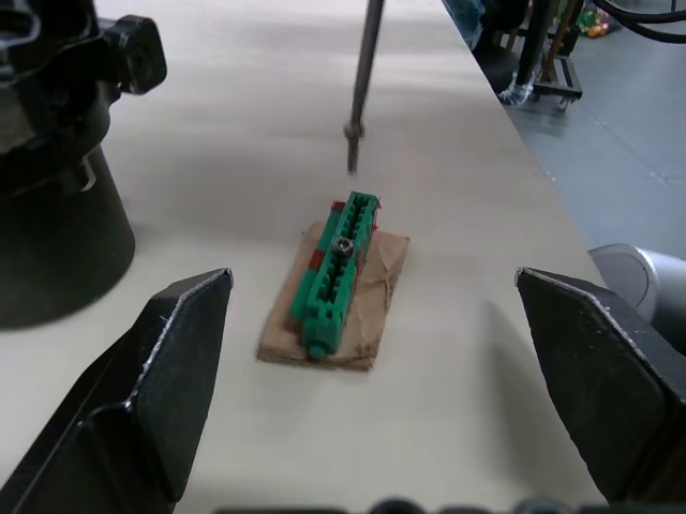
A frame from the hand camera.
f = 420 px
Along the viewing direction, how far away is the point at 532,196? 15.5 centimetres
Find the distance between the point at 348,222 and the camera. 12.1 centimetres
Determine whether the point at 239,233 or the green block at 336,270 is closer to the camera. the green block at 336,270
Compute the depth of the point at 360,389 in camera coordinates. 9.7 centimetres
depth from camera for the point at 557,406 8.3 centimetres
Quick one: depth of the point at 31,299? 9.6 centimetres
